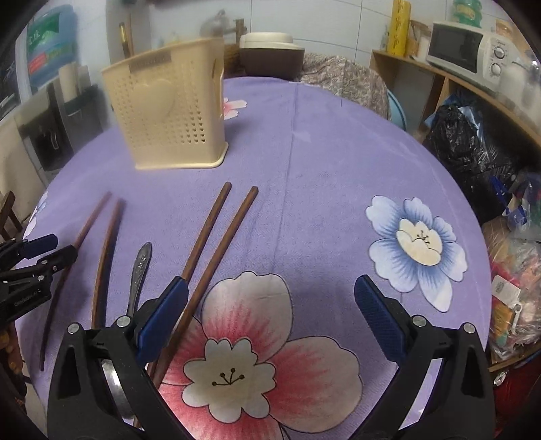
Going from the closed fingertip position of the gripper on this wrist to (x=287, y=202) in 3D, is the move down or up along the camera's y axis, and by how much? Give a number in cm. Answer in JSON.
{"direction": "up", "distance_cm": 5.3}

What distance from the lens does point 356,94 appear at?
0.64 m

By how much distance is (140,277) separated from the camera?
0.483 ft

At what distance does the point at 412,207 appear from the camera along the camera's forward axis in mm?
210

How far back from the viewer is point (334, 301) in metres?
0.14

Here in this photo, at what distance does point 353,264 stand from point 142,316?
15.7cm

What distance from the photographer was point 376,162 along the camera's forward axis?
265 millimetres

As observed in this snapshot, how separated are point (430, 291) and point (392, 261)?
52 mm

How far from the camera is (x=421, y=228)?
18.9 cm

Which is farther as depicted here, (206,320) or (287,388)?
(206,320)

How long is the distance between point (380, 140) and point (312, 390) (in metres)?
0.37

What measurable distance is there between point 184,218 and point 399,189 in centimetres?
25.6

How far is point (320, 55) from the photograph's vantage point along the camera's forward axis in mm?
652

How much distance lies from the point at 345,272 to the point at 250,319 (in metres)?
0.08

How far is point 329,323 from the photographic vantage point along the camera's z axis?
0.13m

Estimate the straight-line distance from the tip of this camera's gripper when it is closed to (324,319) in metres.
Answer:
0.05

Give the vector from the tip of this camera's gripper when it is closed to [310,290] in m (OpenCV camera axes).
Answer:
(0.028, 0.018, 0.021)

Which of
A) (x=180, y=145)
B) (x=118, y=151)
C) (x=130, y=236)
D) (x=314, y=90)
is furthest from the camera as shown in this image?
(x=314, y=90)

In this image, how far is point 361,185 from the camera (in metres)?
0.23

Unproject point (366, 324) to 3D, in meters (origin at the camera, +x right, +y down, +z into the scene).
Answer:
(0.071, 0.079, 0.130)

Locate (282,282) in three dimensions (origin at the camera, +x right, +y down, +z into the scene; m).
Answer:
(0.008, 0.049, 0.154)

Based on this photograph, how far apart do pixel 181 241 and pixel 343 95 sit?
73.5cm

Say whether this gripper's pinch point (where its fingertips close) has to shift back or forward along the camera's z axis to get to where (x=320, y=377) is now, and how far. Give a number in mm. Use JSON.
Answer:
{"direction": "back", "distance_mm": 23}

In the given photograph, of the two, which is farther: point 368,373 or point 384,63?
point 384,63

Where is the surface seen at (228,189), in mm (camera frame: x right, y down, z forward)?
(-45, -31, 215)

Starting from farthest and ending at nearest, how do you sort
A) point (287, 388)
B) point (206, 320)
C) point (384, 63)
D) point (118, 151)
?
point (384, 63) → point (118, 151) → point (206, 320) → point (287, 388)

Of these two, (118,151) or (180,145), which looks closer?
(180,145)
